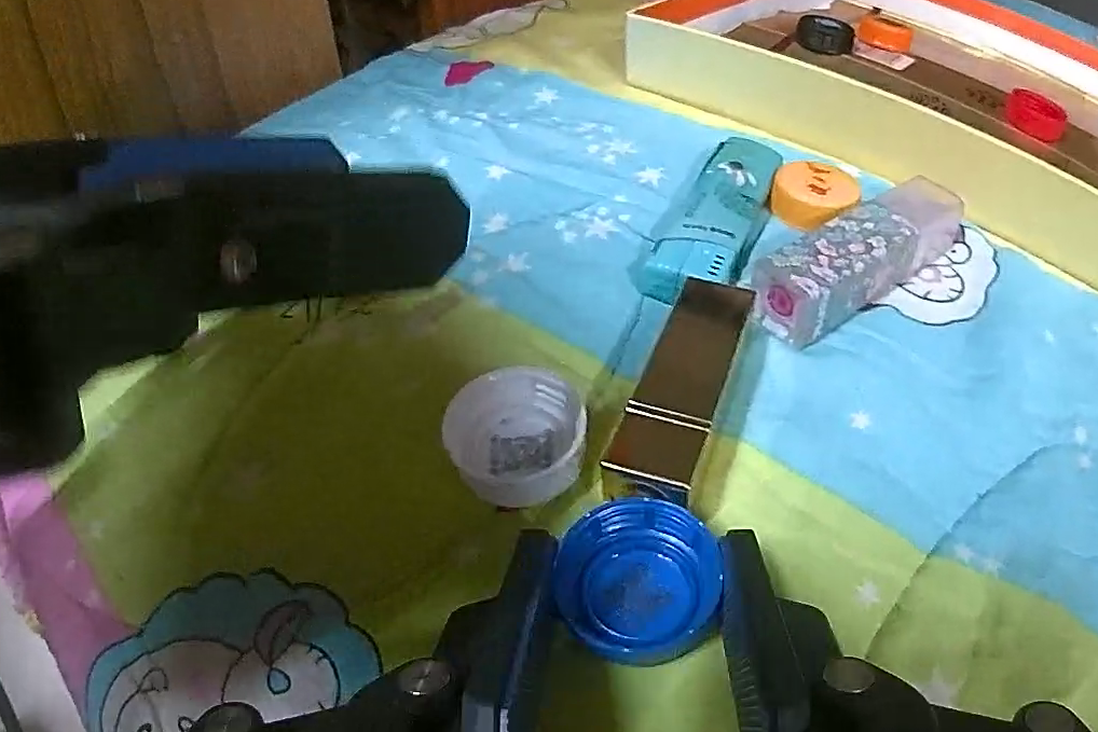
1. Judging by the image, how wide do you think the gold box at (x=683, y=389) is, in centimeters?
1.7 centimeters.
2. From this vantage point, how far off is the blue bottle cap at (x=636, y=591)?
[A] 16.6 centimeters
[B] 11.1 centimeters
B
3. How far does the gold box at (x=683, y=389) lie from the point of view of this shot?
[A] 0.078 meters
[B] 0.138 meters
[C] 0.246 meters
B
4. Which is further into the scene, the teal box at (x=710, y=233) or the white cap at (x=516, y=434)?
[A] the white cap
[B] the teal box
B
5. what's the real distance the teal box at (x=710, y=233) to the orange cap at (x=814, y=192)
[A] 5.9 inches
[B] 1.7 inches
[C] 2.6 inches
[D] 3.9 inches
B
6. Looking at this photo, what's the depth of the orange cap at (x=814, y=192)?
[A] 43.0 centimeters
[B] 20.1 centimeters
B
